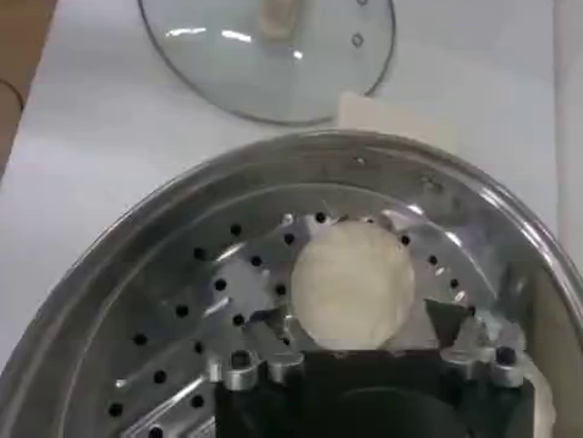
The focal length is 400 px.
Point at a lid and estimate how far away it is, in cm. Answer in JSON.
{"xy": [267, 47], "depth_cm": 43.0}
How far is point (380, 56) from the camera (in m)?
0.474
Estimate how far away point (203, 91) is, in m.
0.398
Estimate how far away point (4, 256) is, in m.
0.319
